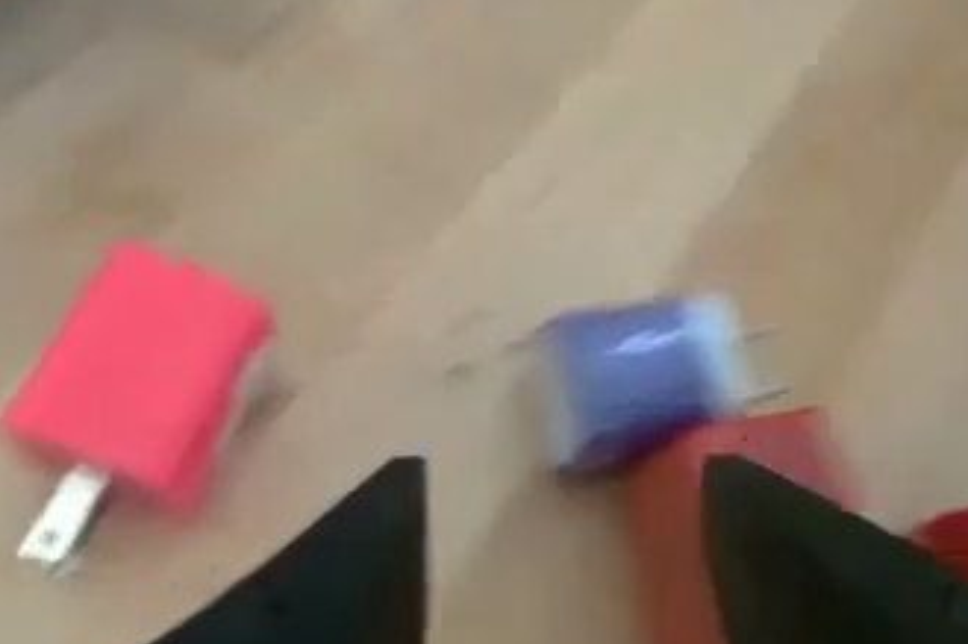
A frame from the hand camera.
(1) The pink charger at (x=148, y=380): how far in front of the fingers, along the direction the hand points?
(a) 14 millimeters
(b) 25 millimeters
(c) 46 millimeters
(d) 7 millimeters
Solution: (c) 46 millimeters
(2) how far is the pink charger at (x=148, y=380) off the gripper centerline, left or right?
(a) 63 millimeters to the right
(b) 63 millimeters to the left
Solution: (b) 63 millimeters to the left
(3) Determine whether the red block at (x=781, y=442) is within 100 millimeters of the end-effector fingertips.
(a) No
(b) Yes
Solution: (b) Yes
